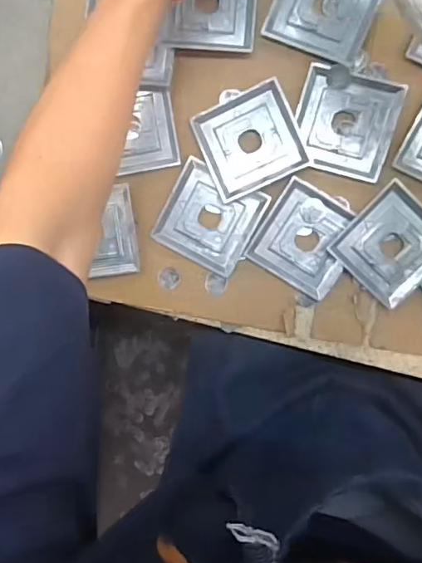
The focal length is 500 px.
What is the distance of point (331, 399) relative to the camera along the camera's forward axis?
53.4 cm

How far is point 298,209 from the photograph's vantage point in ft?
1.597

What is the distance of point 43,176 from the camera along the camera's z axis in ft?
0.989

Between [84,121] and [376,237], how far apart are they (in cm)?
29.6

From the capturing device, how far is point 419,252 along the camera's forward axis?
0.485 m

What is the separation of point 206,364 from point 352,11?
0.371 m

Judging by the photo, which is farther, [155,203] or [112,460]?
[112,460]

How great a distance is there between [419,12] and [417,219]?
0.729ft

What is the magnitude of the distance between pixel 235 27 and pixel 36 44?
20.0 cm

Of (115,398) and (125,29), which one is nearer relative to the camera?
(125,29)

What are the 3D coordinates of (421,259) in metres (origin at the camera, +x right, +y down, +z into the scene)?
(0.200, -0.021, 0.487)

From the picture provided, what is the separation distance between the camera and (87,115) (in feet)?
1.051

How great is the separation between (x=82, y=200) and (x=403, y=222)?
0.309 m

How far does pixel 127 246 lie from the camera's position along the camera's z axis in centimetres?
50.5

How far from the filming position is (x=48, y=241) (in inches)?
11.89

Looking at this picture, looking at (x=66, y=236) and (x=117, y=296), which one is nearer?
(x=66, y=236)

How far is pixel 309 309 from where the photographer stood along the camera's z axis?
50.5 centimetres

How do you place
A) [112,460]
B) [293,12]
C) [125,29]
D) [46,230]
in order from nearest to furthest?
[46,230]
[125,29]
[293,12]
[112,460]

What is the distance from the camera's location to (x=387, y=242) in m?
0.484

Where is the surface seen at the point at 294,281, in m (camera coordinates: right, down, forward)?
(0.082, 0.000, 0.499)

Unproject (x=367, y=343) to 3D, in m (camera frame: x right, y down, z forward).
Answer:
(0.156, 0.062, 0.507)

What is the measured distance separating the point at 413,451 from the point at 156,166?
0.393m

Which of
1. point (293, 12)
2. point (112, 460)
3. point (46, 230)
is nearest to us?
point (46, 230)
